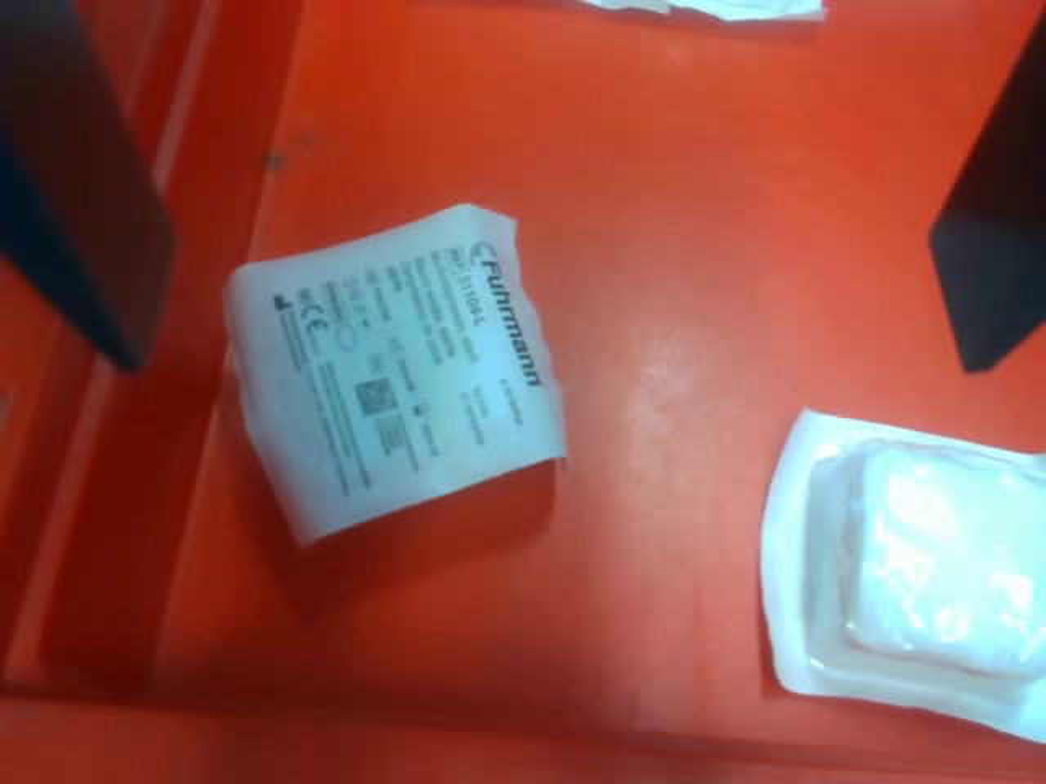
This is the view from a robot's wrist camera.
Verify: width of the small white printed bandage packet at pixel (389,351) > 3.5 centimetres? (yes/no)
yes
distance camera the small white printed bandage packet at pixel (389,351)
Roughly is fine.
about 24 centimetres
